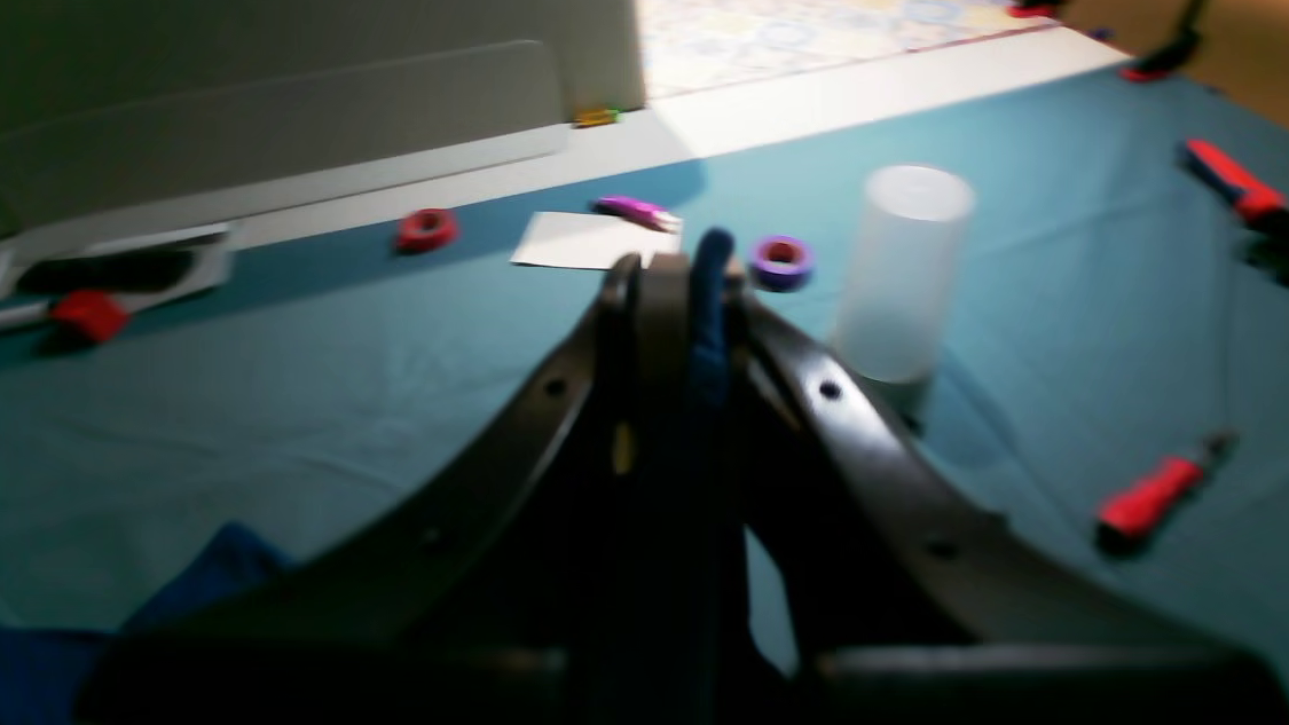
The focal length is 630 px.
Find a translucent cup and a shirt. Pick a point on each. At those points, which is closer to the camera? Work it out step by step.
Translucent cup: pixel (902, 273), depth ~ 39.0 cm
Shirt: pixel (706, 359), depth ~ 9.5 cm
Compare the depths: 9.5 < 39.0
Closer to the camera: shirt
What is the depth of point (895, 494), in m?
0.065
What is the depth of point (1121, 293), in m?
0.497
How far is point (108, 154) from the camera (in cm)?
56.6
